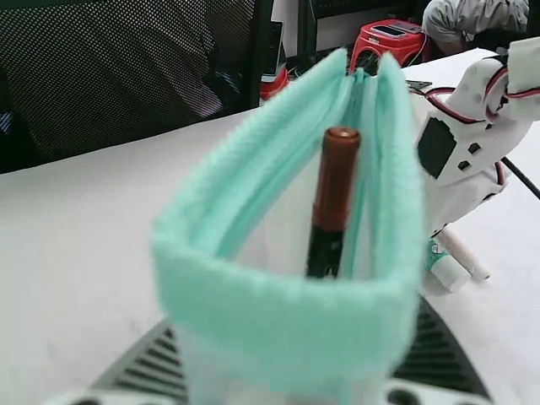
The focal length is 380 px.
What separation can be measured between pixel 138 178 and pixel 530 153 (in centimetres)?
44.3

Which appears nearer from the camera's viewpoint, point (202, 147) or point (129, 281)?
point (129, 281)

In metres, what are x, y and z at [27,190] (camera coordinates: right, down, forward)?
(-0.250, -0.017, 0.396)

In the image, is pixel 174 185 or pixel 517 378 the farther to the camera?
pixel 174 185

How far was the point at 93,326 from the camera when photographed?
10.56 inches

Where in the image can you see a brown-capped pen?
[333,198]

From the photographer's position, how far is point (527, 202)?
1.252ft

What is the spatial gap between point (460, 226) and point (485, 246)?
29mm

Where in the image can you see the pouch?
(278,312)

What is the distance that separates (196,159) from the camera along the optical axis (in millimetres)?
407

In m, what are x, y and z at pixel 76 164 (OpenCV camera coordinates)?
(-0.213, -0.047, 0.423)

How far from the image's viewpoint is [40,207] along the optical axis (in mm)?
373

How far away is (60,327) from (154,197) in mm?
140

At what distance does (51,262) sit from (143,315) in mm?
108

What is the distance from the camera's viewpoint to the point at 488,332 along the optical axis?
0.274 m

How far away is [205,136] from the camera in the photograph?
438mm

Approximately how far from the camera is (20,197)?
389 millimetres

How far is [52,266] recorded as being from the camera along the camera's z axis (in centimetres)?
31.5

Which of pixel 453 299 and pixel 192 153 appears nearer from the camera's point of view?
pixel 453 299
